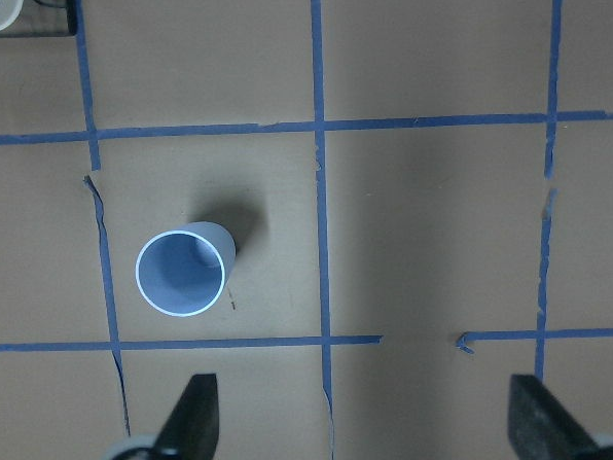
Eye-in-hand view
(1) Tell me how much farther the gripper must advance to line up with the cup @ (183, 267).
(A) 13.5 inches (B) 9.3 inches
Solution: A
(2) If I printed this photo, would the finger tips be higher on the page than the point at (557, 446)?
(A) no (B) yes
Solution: B
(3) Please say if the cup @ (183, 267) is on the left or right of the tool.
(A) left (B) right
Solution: A
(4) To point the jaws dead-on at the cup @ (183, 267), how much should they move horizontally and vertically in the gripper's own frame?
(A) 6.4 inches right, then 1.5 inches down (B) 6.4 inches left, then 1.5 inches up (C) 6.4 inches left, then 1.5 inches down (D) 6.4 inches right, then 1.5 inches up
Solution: C
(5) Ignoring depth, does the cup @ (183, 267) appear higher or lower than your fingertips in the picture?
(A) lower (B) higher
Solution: B
